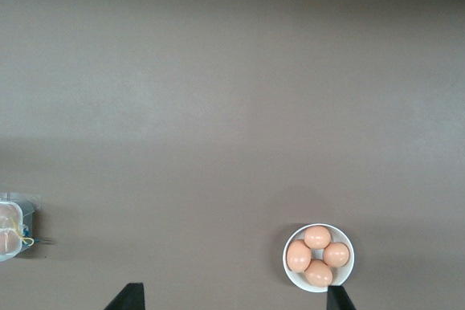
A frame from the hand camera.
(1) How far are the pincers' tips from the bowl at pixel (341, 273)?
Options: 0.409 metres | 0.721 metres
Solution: 0.409 metres
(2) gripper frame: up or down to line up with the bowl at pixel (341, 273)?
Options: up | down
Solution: down
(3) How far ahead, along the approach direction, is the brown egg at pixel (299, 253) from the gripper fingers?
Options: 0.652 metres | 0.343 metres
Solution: 0.343 metres
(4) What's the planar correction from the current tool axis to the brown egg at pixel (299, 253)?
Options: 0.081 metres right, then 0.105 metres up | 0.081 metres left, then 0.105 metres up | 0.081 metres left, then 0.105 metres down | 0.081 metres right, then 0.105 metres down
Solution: 0.081 metres right, then 0.105 metres down
